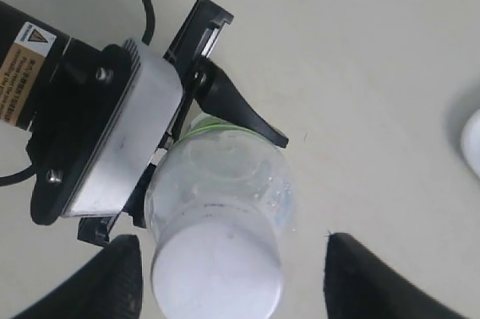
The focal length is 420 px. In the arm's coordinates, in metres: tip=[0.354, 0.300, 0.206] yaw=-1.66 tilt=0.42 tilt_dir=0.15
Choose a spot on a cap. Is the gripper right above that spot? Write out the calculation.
Cap: pixel (216, 287)
Going straight down, the gripper lands at: (235, 266)
Offset right in the picture ≈ -0.005 m
Offset up in the picture ≈ -0.007 m
Picture right, in the arm's axes = (cos(yaw), sin(yaw)) = (cos(-1.66), sin(-1.66)) = (-0.089, -0.996)
Picture up, in the arm's axes = (-sin(yaw), cos(yaw)) = (0.996, -0.089)
Move = offset right × picture right + offset up × picture up = -0.005 × (-0.089, -0.996) + (-0.007) × (0.996, -0.089) = (-0.007, 0.006) m
Target = tip + move = (0.354, 0.300) + (-0.007, 0.006) = (0.347, 0.306) m
Length of the move = √((-0.007)² + 0.006²) = 0.009 m
Lined up (within 0.02 m)? 0.009 < 0.02, so yes
